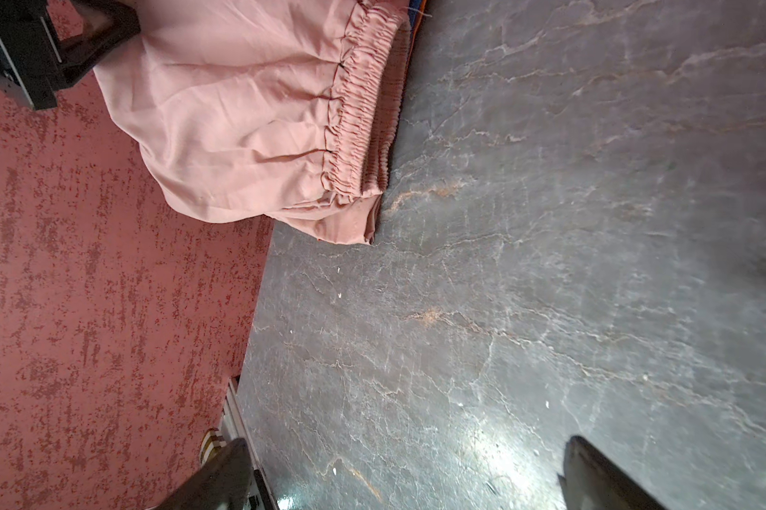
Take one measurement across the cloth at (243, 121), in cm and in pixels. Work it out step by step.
Physical span ≈ 24.4 cm
Opposite edges: (114, 121), (397, 121)
Apparent span = 397 - 114 = 283 px
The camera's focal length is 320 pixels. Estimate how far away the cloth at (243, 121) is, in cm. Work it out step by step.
Distance = focal length · physical span / apparent span = 320 · 24.4 / 283 = 27.6 cm
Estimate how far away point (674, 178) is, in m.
0.159
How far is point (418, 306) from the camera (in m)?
0.283
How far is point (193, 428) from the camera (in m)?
0.659
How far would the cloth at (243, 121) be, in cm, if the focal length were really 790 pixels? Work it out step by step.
Distance = focal length · physical span / apparent span = 790 · 24.4 / 283 = 68.1 cm
